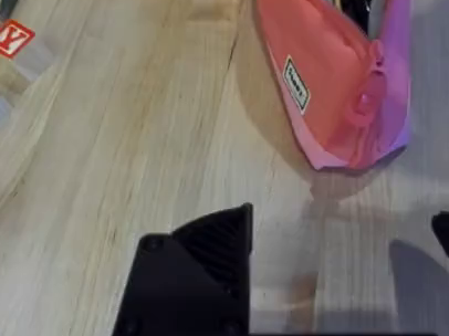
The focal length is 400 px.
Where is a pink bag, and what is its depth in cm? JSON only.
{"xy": [341, 70], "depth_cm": 23.8}
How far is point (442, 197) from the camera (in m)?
0.285
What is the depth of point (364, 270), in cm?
26.9
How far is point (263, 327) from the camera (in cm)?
25.9
